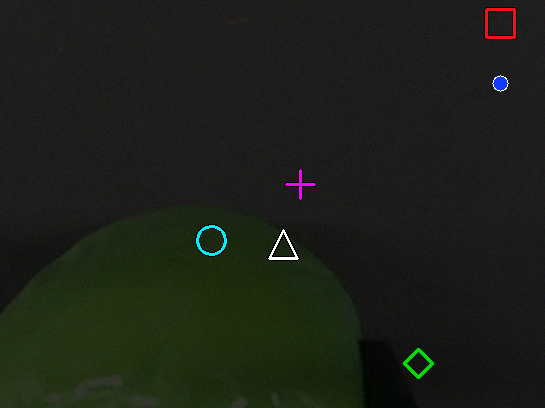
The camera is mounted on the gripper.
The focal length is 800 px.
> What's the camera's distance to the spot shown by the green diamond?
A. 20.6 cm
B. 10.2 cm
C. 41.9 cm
A
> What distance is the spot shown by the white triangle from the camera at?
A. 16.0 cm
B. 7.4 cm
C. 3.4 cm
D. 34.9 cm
A
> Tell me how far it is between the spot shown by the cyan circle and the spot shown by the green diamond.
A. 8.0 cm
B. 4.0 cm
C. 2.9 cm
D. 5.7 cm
A
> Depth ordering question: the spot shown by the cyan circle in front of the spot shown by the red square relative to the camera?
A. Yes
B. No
A
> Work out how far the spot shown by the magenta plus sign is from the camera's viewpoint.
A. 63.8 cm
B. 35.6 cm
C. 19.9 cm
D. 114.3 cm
C
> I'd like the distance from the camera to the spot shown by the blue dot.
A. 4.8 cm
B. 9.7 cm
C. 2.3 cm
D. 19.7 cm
D
